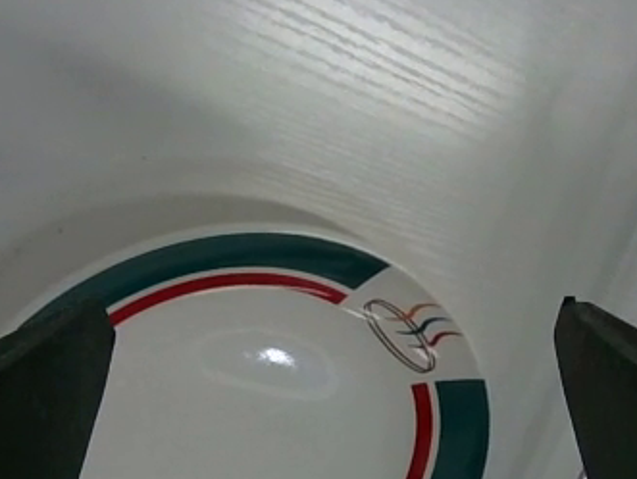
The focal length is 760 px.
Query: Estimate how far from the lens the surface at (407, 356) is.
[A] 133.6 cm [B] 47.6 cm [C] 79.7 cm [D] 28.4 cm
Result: [D] 28.4 cm
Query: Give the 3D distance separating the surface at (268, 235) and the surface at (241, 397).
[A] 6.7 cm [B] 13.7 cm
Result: [A] 6.7 cm
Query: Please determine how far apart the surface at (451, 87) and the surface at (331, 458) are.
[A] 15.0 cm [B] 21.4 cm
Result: [A] 15.0 cm
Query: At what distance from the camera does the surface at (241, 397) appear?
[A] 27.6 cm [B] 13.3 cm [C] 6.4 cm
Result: [A] 27.6 cm
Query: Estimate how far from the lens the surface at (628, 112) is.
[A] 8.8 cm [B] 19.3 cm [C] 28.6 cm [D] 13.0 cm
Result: [C] 28.6 cm
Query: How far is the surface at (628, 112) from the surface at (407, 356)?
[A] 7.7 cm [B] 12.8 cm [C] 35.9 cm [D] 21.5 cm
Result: [B] 12.8 cm
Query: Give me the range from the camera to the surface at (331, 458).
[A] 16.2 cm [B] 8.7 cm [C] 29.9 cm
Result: [C] 29.9 cm
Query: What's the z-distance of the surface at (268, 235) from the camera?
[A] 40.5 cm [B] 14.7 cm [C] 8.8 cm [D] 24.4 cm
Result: [D] 24.4 cm
